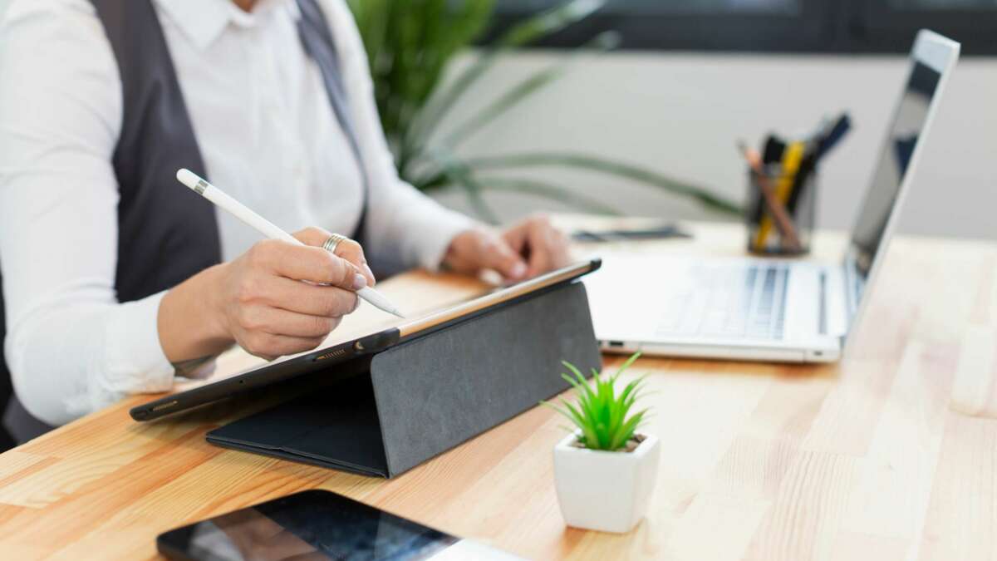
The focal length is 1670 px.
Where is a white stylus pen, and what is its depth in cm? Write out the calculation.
Pixel: (266, 228)
Opposite edges: (179, 170), (404, 317)
Size in pixels = √((404 - 179)² + (317 - 170)²) = 269 px
Real size ≈ 17.4 cm
Depth = focal length · real size / size in pixels = 1670 · 17.4 / 269 = 108.0 cm
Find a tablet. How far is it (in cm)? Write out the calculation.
Pixel: (360, 346)
Opposite edges: (134, 418), (600, 263)
Size in pixels = √((600 - 134)² + (418 - 263)²) = 491 px
Real size ≈ 31.2 cm
Depth = focal length · real size / size in pixels = 1670 · 31.2 / 491 = 106.1 cm
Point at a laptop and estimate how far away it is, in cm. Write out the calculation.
Pixel: (773, 284)
Opposite edges: (609, 351), (956, 57)
Size in pixels = √((956 - 609)² + (351 - 57)²) = 455 px
Real size ≈ 36.9 cm
Depth = focal length · real size / size in pixels = 1670 · 36.9 / 455 = 135.4 cm
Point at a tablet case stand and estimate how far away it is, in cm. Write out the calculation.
Pixel: (429, 390)
Opposite edges: (213, 443), (590, 327)
Size in pixels = √((590 - 213)² + (443 - 327)²) = 394 px
Real size ≈ 25.5 cm
Depth = focal length · real size / size in pixels = 1670 · 25.5 / 394 = 108.1 cm
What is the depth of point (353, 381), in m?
1.127
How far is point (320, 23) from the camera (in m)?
1.602
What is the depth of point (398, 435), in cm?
102.0
